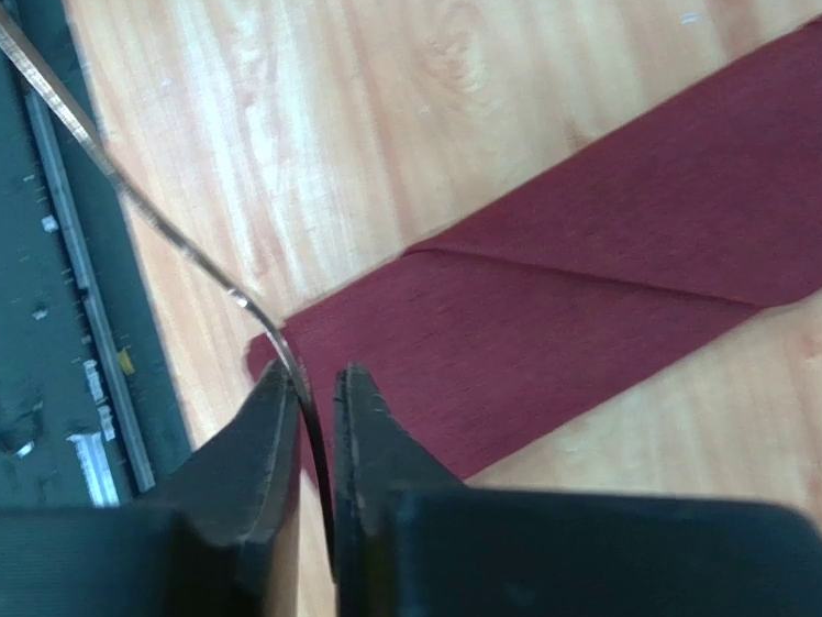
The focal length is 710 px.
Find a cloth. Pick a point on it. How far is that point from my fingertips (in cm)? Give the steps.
Where the fingertips would meet: at (312, 377), depth ~ 14.9 cm
Cloth: at (800, 164), depth ~ 24.2 cm
Forward = object depth - fingertip depth = 24.2 - 14.9 = 9.3 cm
Right of the fingertips ~ 16.8 cm
Down from the fingertips ~ -6.2 cm
Total distance = sqrt(forward**2 + right**2 + down**2) = sqrt(9.3**2 + 16.8**2 + (-6.2)**2) = 20.2 cm
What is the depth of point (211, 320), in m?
0.33
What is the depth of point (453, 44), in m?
0.29
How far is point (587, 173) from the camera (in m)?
0.26
